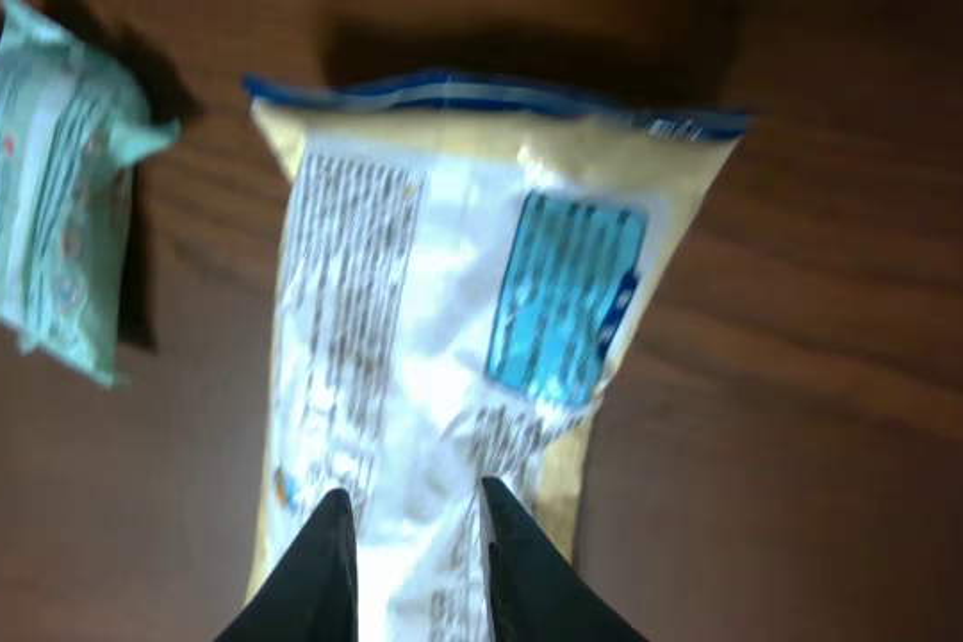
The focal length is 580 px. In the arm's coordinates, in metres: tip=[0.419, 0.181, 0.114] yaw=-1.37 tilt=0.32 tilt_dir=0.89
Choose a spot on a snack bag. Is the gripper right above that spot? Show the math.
Snack bag: at (65, 134)
Going straight down, the gripper lands at: (454, 384)
Offset right in the picture ≈ -0.131 m
Offset up in the picture ≈ 0.076 m
Picture right, in the arm's axes = (cos(yaw), sin(yaw)) = (cos(-1.37), sin(-1.37)) = (0.199, -0.980)
Picture up, in the arm's axes = (-sin(yaw), cos(yaw)) = (0.980, 0.199)
Move = offset right · picture right + offset up · picture up = -0.131 · (0.199, -0.980) + 0.076 · (0.980, 0.199) = (0.048, 0.144) m
Goal = tip + move = (0.419, 0.181) + (0.048, 0.144) = (0.467, 0.325) m
Length of the move = √(0.048² + 0.144²) = 0.152 m
Lined up (within 0.02 m)? 0.152 ≥ 0.02, so no
